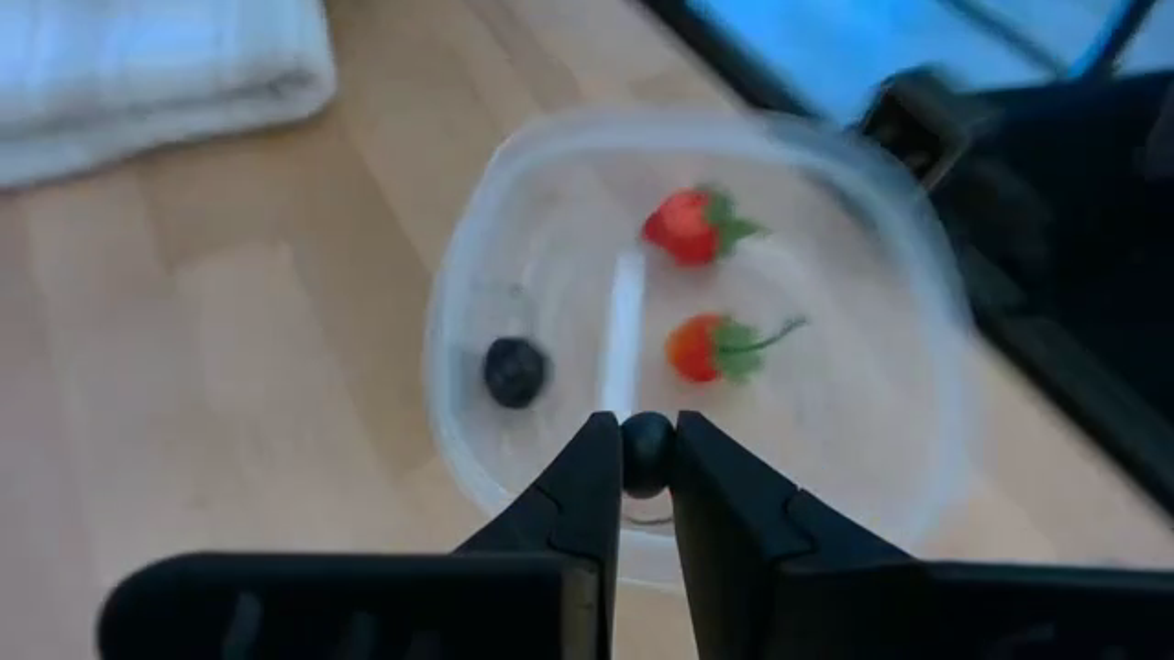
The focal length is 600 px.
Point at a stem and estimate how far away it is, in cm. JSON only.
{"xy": [797, 321], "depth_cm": 24.5}
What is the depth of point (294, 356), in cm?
23.1
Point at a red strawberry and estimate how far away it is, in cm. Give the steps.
Location: (694, 228)
Endpoints: (667, 198), (725, 253)
Apparent span = √((725 − 667)² + (253 − 198)²) = 80 px
Physical span ≈ 3.4 cm
Distance = focal length × physical span / apparent span = 600 × 3.4 / 80 = 25.5 cm
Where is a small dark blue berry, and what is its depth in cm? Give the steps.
Location: (510, 369)
Endpoints: (515, 338), (515, 407)
Apparent span = 407 − 338 = 69 px
Physical span ≈ 2.5 cm
Distance = focal length × physical span / apparent span = 600 × 2.5 / 69 = 21.7 cm
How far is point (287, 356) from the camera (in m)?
0.231
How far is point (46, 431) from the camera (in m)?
0.212
